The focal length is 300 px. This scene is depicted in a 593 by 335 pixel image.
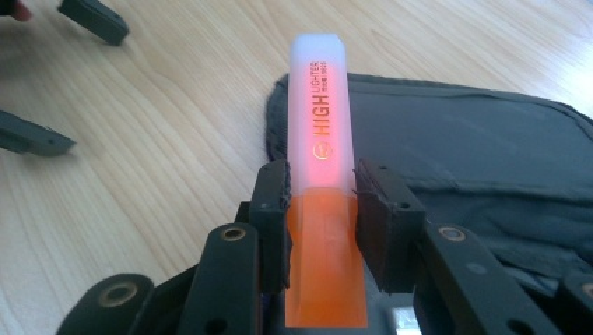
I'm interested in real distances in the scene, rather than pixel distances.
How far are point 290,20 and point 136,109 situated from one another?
14.3 cm

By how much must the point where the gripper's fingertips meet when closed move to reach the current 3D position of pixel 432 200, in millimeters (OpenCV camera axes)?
(63, 9, 47)

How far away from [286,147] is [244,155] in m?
0.044

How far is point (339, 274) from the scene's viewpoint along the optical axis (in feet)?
0.259

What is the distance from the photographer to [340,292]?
0.078 meters

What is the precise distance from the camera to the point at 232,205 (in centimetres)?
18.2

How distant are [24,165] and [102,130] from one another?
47mm

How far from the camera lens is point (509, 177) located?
15.8cm

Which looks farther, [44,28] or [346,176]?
[44,28]

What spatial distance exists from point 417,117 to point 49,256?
0.225m

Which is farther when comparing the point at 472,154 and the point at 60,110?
the point at 60,110

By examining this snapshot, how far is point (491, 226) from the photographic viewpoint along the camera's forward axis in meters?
0.169

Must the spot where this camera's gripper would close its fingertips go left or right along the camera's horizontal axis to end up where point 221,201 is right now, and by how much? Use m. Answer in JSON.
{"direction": "left", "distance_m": 0.053}

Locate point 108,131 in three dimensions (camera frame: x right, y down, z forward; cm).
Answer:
(-12.2, -2.4, 19.7)

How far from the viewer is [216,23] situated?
0.810 feet

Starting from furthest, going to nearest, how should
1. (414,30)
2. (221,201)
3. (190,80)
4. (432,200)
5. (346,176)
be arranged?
1. (414,30)
2. (190,80)
3. (221,201)
4. (432,200)
5. (346,176)

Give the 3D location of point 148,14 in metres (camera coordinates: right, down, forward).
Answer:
(-0.119, -0.125, 0.245)

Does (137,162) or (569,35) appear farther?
(569,35)

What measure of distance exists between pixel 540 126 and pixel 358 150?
12.1cm

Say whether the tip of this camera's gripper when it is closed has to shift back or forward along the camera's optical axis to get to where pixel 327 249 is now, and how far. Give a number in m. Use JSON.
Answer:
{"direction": "back", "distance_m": 0.031}

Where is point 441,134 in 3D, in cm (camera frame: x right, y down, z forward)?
(8.7, -2.0, 18.0)

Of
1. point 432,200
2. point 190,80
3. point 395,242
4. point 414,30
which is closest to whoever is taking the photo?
point 395,242

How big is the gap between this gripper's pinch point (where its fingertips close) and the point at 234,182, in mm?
89

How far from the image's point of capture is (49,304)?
6.01 inches

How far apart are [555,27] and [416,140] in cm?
23.1

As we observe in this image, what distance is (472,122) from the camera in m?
0.188

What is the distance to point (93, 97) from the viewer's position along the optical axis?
20.8 centimetres
